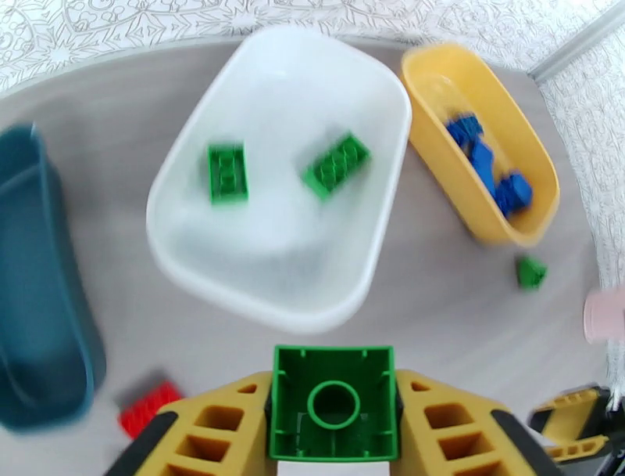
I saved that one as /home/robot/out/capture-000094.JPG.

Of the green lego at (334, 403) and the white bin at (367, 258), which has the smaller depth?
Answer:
the green lego
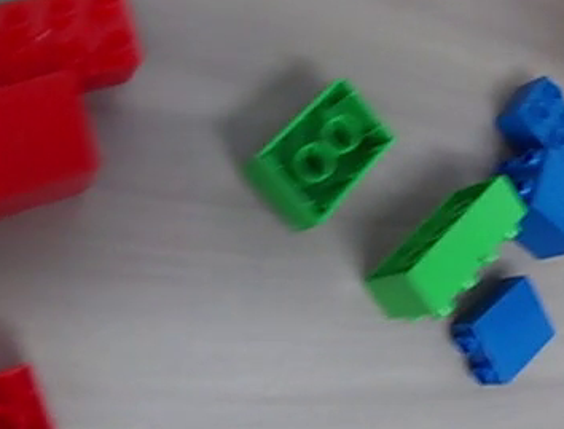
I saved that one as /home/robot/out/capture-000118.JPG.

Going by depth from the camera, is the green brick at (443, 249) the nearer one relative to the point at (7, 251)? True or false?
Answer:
false
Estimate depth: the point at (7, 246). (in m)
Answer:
0.203 m
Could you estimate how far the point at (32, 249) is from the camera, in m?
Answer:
0.207 m
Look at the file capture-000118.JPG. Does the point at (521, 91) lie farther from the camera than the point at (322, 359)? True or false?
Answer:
true
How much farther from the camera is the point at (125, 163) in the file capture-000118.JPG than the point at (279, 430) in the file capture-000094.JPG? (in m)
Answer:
0.158 m
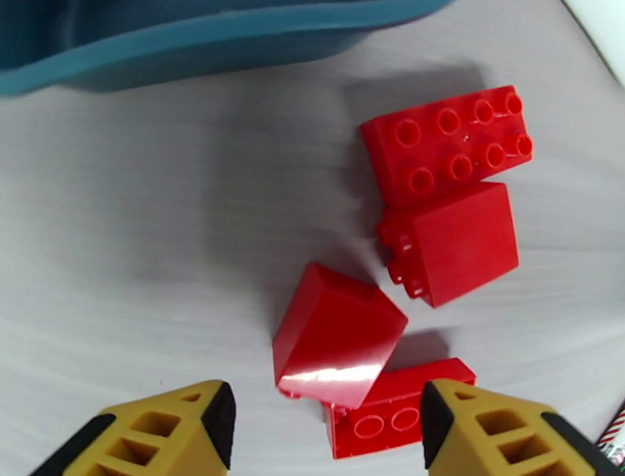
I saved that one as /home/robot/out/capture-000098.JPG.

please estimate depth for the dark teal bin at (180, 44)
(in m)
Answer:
0.053 m
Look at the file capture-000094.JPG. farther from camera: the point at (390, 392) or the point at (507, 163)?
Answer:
the point at (507, 163)
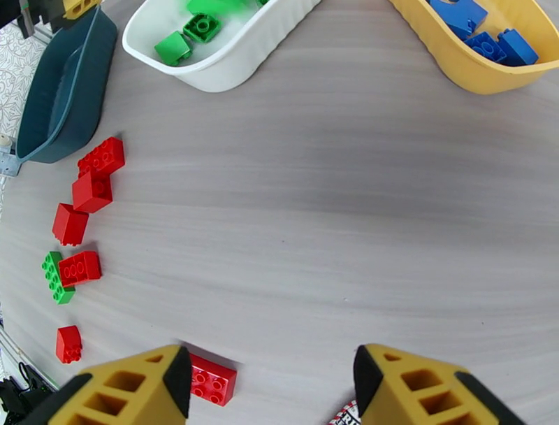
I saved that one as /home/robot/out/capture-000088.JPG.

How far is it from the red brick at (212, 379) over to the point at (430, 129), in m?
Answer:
0.273 m
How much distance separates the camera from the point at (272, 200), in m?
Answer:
0.235 m
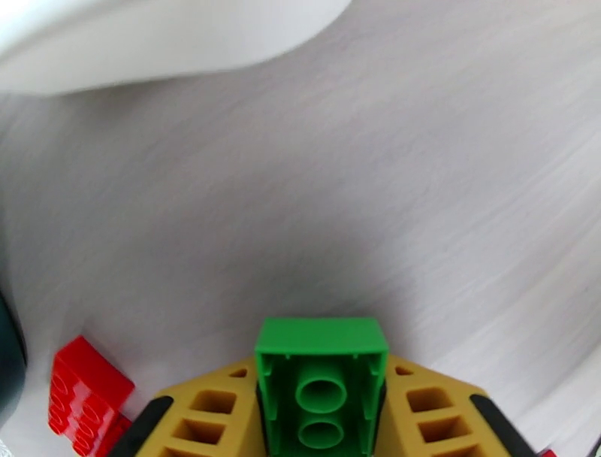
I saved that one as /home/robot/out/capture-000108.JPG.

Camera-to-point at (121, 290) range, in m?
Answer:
0.086 m
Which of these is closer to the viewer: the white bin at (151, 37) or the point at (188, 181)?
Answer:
the white bin at (151, 37)
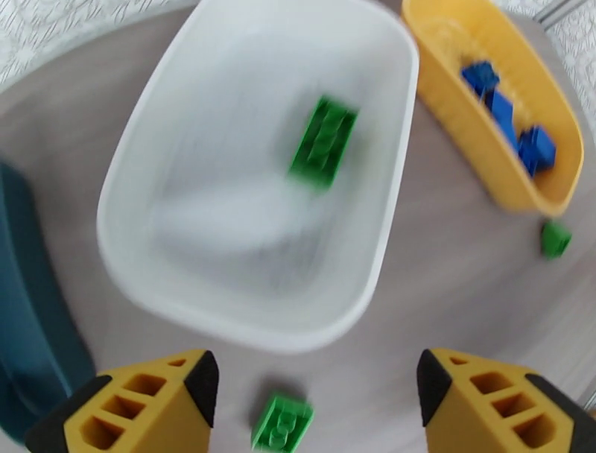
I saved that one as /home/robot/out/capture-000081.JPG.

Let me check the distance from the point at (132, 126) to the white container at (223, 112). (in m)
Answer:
0.085 m
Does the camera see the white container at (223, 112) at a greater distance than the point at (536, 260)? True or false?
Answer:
false
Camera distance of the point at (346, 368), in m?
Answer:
0.220 m
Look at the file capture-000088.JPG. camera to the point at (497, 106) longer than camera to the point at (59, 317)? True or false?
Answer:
false
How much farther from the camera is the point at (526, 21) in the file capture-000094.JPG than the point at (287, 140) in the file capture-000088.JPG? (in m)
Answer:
0.137 m
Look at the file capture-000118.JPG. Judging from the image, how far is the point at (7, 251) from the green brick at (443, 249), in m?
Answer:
0.153 m
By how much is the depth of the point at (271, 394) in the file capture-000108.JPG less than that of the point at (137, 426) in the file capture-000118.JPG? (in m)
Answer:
0.142 m
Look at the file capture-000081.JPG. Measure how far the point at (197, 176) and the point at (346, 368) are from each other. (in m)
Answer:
0.180 m
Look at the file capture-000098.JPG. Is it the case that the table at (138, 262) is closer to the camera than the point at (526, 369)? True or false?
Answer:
true
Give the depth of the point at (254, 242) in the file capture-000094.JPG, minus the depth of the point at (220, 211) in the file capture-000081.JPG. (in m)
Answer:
0.057 m
